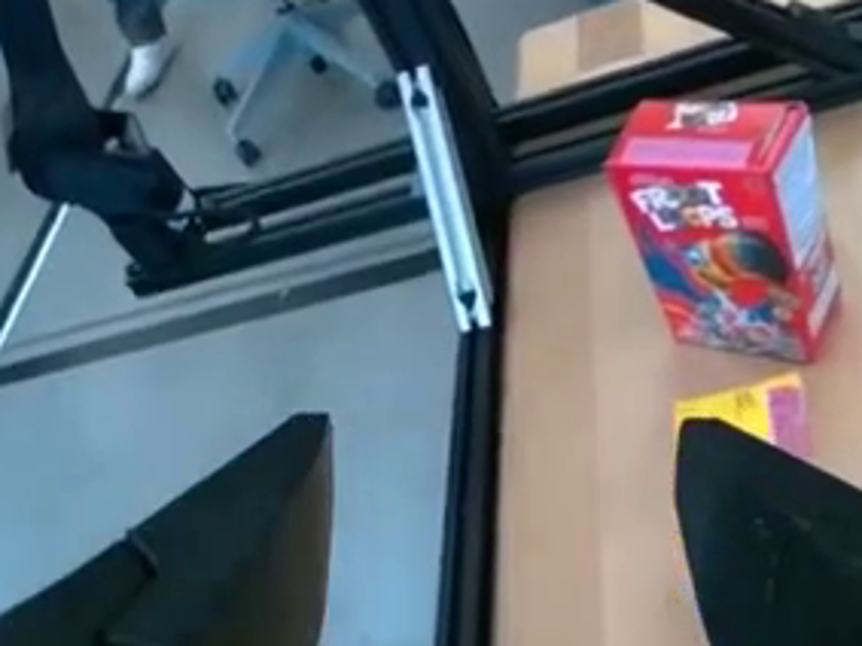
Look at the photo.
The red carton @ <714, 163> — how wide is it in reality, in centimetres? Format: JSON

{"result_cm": 7.9}

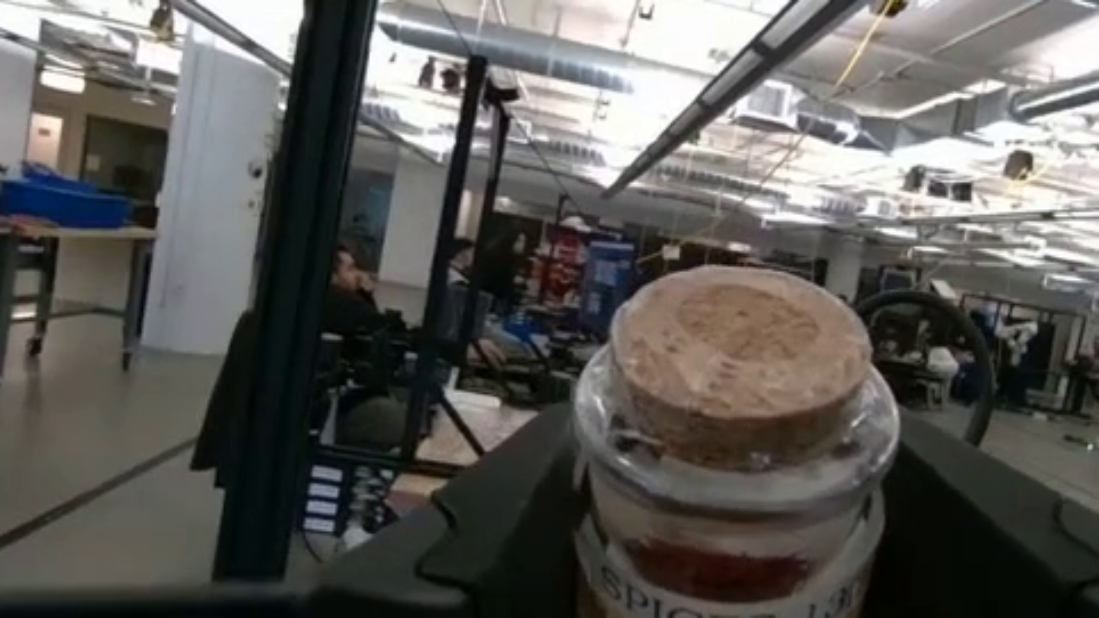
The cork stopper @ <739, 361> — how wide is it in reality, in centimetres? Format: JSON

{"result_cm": 2.9}

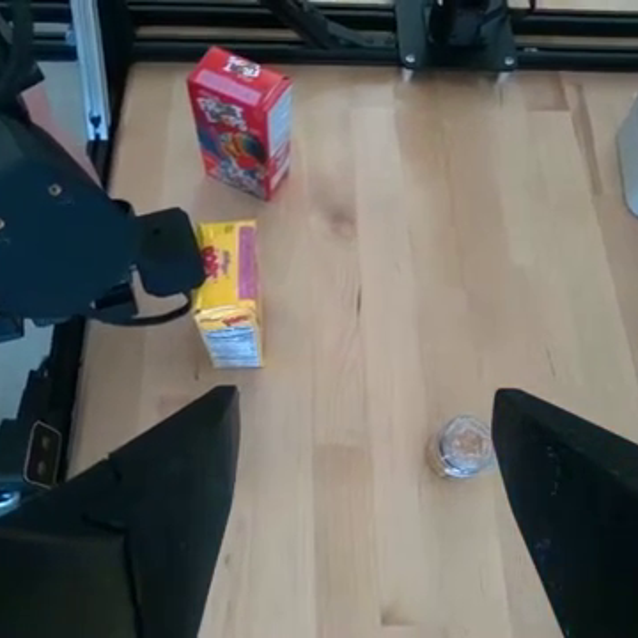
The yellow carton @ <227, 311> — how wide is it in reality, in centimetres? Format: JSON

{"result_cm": 4.1}

